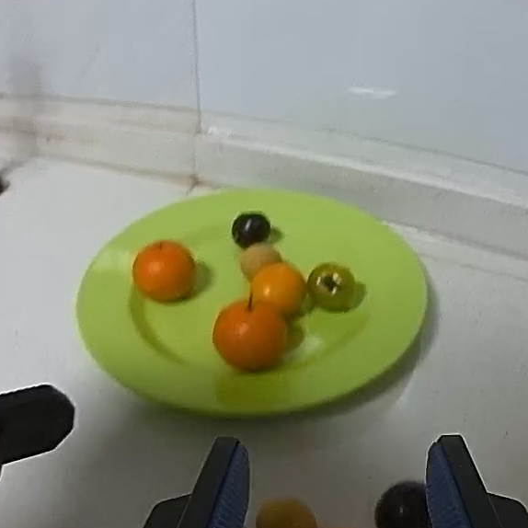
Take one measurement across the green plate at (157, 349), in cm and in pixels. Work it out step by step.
Physical size ≈ 21.4 cm
Opposite edges: (76, 302), (426, 302)
Size in the image = 426 - 76 = 350 px
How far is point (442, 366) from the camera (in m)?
0.32
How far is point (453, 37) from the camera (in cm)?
35.0
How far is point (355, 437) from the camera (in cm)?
28.1
